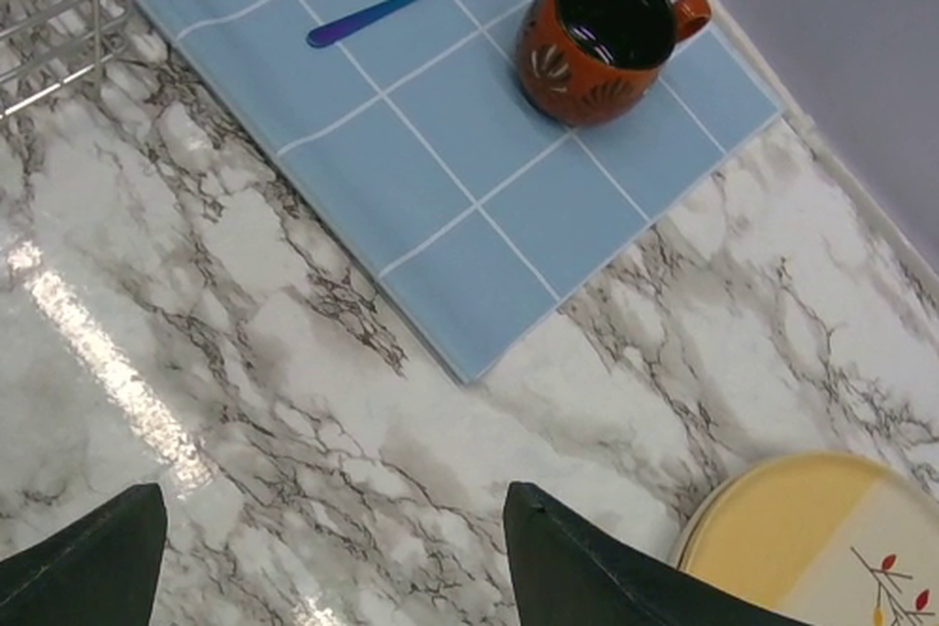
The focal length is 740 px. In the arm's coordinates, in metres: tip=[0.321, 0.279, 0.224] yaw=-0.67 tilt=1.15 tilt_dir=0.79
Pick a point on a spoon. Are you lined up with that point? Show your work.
Spoon: at (349, 23)
Spot straight below the gripper: (247, 562)
Gap right in the picture ≈ 0.048 m
Gap up in the picture ≈ 0.301 m
Picture right, in the arm's axes = (cos(yaw), sin(yaw)) = (cos(-0.67), sin(-0.67)) = (0.784, -0.621)
Picture up, in the arm's axes = (-sin(yaw), cos(yaw)) = (0.621, 0.784)
Move = gap right × picture right + gap up × picture up = 0.048 × (0.784, -0.621) + 0.301 × (0.621, 0.784) = (0.225, 0.206) m
Goal = tip + move = (0.321, 0.279) + (0.225, 0.206) = (0.546, 0.485) m
Distance to move = √(0.225² + 0.206²) = 0.305 m
Lined up (within 0.02 m)? 0.305 ≥ 0.02, so no
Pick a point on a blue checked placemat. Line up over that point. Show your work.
Blue checked placemat: at (479, 210)
Spot straight below the gripper: (247, 562)
Gap right in the picture ≈ 0.122 m
Gap up in the picture ≈ 0.192 m
Picture right, in the arm's axes = (cos(yaw), sin(yaw)) = (cos(-0.67), sin(-0.67)) = (0.784, -0.621)
Picture up, in the arm's axes = (-sin(yaw), cos(yaw)) = (0.621, 0.784)
Move = gap right × picture right + gap up × picture up = 0.122 × (0.784, -0.621) + 0.192 × (0.621, 0.784) = (0.215, 0.075) m
Goal = tip + move = (0.321, 0.279) + (0.215, 0.075) = (0.536, 0.354) m
Distance to move = √(0.215² + 0.075²) = 0.228 m
Lined up to begin with (within 0.02 m)? 0.228 ≥ 0.02, so no
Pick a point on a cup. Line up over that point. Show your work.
Cup: at (602, 31)
Spot straight below the gripper: (247, 562)
Gap right in the picture ≈ 0.191 m
Gap up in the picture ≈ 0.298 m
Picture right, in the arm's axes = (cos(yaw), sin(yaw)) = (cos(-0.67), sin(-0.67)) = (0.784, -0.621)
Picture up, in the arm's axes = (-sin(yaw), cos(yaw)) = (0.621, 0.784)
Move = gap right × picture right + gap up × picture up = 0.191 × (0.784, -0.621) + 0.298 × (0.621, 0.784) = (0.335, 0.115) m
Goal = tip + move = (0.321, 0.279) + (0.335, 0.115) = (0.656, 0.394) m
Distance to move = √(0.335² + 0.115²) = 0.354 m
Lined up to begin with (within 0.02 m)? 0.354 ≥ 0.02, so no
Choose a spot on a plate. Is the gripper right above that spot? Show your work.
Plate: at (823, 540)
Spot straight below the gripper: (247, 562)
Gap right in the picture ≈ 0.309 m
Gap up in the picture ≈ 0.010 m
Picture right, in the arm's axes = (cos(yaw), sin(yaw)) = (cos(-0.67), sin(-0.67)) = (0.784, -0.621)
Picture up, in the arm's axes = (-sin(yaw), cos(yaw)) = (0.621, 0.784)
Move = gap right × picture right + gap up × picture up = 0.309 × (0.784, -0.621) + 0.010 × (0.621, 0.784) = (0.248, -0.184) m
Goal = tip + move = (0.321, 0.279) + (0.248, -0.184) = (0.569, 0.095) m
Distance to move = √(0.248² + (-0.184)²) = 0.309 m
Lined up (within 0.02 m)? 0.309 ≥ 0.02, so no
